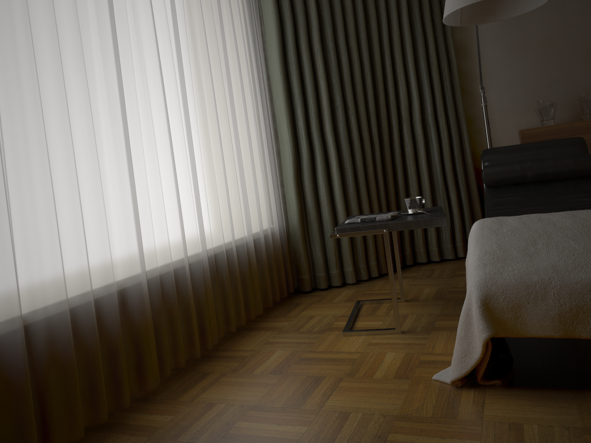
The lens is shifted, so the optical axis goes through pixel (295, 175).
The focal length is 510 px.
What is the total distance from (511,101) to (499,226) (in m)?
2.28

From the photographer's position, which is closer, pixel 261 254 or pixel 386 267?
pixel 261 254

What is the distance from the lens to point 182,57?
253 centimetres

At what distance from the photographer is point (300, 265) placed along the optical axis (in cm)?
337

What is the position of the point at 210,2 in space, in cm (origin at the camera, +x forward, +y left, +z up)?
(279, 46, 95)

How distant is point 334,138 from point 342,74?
1.52 ft

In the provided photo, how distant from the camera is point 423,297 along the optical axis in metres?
2.91

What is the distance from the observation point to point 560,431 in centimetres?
141

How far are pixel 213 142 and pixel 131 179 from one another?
726mm

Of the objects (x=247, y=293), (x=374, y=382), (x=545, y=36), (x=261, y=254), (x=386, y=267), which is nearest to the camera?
(x=374, y=382)

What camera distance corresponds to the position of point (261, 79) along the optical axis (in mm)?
3299

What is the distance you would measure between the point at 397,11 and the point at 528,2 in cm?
151

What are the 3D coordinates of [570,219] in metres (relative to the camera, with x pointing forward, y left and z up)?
(1.92, -1.03, -0.17)

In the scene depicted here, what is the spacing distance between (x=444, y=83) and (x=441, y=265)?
1363 mm

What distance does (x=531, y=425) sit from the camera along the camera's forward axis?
1.46 m

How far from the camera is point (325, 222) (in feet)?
11.2

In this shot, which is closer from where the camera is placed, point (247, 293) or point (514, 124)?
point (247, 293)

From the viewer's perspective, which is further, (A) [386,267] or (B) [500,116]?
(B) [500,116]

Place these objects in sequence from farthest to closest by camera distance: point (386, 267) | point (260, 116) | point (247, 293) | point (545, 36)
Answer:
point (545, 36) → point (386, 267) → point (260, 116) → point (247, 293)

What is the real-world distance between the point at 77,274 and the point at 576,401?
167 centimetres

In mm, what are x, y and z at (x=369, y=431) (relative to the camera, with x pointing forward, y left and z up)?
(1546, -225, -777)

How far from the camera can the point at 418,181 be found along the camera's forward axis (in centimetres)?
383

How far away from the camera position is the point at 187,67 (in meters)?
2.54
